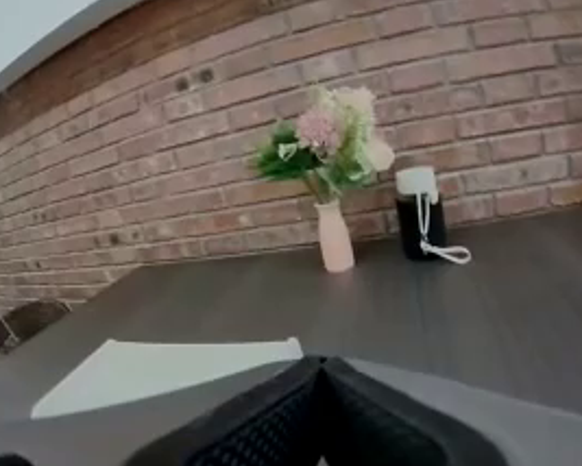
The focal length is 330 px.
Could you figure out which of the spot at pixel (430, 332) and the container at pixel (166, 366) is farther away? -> The spot at pixel (430, 332).
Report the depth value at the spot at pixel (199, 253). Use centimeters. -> 87.8 centimeters.
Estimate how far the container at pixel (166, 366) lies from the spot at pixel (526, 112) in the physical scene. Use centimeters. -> 74.2 centimeters.
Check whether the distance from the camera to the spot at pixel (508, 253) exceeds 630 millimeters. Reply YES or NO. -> NO.
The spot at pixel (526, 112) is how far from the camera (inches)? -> 21.1 inches.
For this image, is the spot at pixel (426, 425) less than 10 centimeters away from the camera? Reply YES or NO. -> YES.
